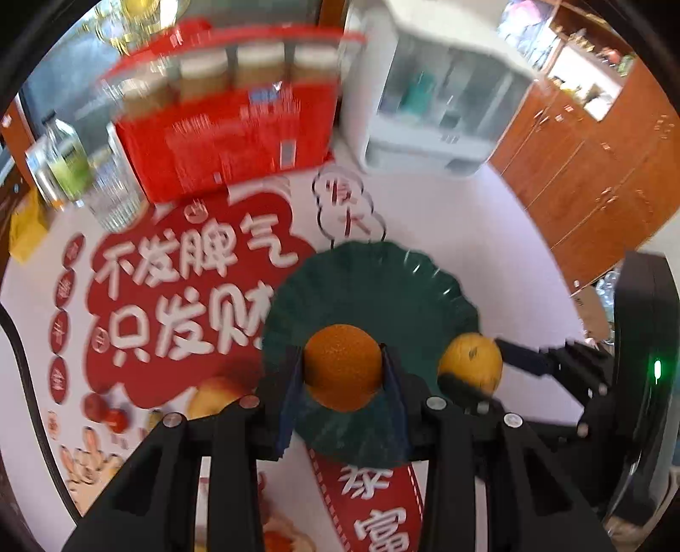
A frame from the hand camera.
Q: Along the viewing direction, how far away is the spot at (x=264, y=218)? Measure in m.
A: Roughly 0.320 m
Q: Which object, the spot at (x=250, y=147) or the spot at (x=544, y=305), has more distance to the camera?
A: The spot at (x=544, y=305)
Q: depth from camera for the spot at (x=272, y=170)
Measure in m.
A: Roughly 0.338 m
